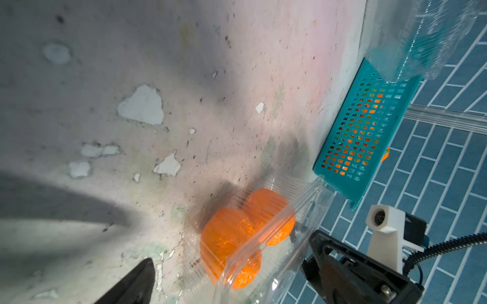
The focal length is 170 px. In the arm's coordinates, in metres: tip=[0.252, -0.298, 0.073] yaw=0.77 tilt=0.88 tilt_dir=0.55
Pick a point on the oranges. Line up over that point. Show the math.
Oranges: at (237, 237)
Spot straight below the gripper: (180, 204)
Error right in the image ≈ 0.024 m
Error up in the image ≈ -0.036 m
Image right, in the arm's axes = (cos(yaw), sin(yaw)) = (cos(0.77), sin(0.77)) = (0.718, 0.696)
Image up, in the arm's axes = (-sin(yaw), cos(yaw)) = (-0.696, 0.718)
Move = error right × image right + error up × image up = 0.024 × (0.718, 0.696) + (-0.036) × (-0.696, 0.718) = (0.042, -0.009) m
Goal = tip + move = (0.252, -0.298) + (0.042, -0.009) = (0.294, -0.307) m
Length of the move = √(0.042² + (-0.009)²) = 0.043 m
Lined up to begin with (within 0.02 m)? 0.043 ≥ 0.02, so no
